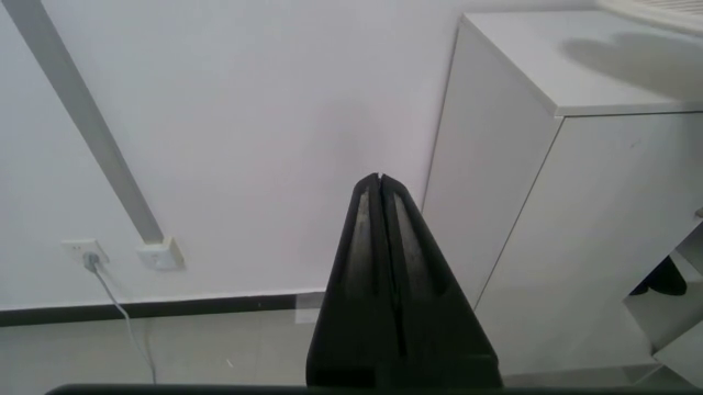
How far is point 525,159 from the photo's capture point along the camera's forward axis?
349 millimetres

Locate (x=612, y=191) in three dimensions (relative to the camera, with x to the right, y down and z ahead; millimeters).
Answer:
(256, -12, 350)

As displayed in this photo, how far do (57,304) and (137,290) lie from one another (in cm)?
21.7

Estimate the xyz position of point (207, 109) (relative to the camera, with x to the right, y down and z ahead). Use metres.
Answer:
(-0.220, -0.145, 0.555)

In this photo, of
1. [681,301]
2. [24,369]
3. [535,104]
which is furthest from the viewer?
[24,369]

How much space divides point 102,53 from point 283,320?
70.7 centimetres

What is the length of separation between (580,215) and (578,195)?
0.035 meters

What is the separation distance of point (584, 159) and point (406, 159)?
1.170 ft

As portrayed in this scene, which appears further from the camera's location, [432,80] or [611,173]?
[432,80]

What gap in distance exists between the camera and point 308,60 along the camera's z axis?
0.518 metres

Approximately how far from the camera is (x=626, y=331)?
802 millimetres

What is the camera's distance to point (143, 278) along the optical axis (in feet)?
2.755

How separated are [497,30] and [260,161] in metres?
0.413

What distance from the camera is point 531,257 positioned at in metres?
0.419

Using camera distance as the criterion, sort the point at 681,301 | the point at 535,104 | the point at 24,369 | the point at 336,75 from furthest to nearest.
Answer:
the point at 24,369 > the point at 681,301 > the point at 336,75 > the point at 535,104

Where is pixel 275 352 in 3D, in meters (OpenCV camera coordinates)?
(-0.186, 0.370, 0.893)

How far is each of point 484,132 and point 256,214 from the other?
0.465 meters

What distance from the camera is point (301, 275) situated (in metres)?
0.884

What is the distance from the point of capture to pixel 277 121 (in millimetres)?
580

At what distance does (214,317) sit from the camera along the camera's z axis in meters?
0.951

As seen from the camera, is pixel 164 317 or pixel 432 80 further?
pixel 164 317

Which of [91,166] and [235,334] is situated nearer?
[91,166]

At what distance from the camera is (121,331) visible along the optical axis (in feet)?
3.021
